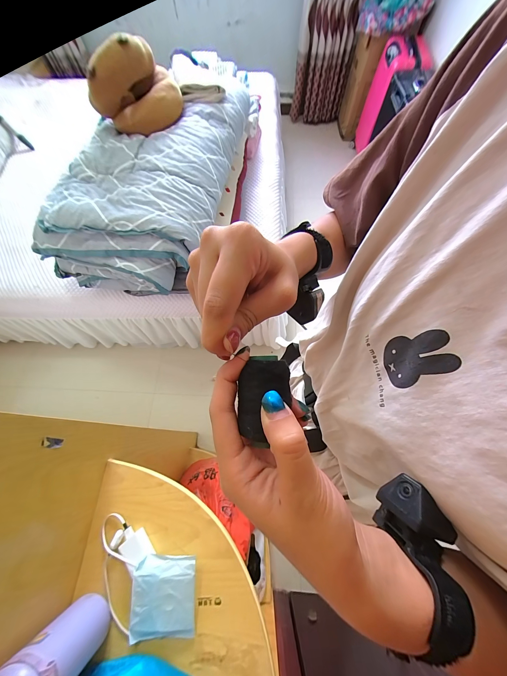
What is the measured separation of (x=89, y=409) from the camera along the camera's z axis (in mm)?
1234

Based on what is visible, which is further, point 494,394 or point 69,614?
point 69,614

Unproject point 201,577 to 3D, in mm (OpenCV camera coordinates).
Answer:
(-97, 441, 445)

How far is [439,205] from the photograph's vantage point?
0.533 feet

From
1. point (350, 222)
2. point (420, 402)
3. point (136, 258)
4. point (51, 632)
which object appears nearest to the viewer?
point (420, 402)

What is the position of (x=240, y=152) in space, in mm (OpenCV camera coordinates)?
(-58, -838, 1090)

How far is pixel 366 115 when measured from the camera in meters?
1.57

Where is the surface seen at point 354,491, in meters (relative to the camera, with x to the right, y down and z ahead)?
(0.120, 0.182, 0.285)

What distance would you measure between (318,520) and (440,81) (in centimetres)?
29.6

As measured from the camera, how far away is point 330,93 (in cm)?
178.4

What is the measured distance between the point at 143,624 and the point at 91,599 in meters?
0.10

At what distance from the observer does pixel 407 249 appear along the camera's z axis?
18.3 centimetres

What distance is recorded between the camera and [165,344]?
53.71 inches

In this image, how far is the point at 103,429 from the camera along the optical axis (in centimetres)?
50.6

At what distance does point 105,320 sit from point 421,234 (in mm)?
1275

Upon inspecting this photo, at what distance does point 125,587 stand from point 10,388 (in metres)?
1.26

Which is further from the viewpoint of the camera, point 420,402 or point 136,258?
point 136,258

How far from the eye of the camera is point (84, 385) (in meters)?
1.28

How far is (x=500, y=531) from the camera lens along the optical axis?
0.438 feet

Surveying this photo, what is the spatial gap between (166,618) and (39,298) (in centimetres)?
118.1

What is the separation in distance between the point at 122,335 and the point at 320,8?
6.756 ft

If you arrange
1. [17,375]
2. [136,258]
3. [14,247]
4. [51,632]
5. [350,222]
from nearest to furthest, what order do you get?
[350,222] → [51,632] → [136,258] → [14,247] → [17,375]

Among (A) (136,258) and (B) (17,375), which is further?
(B) (17,375)
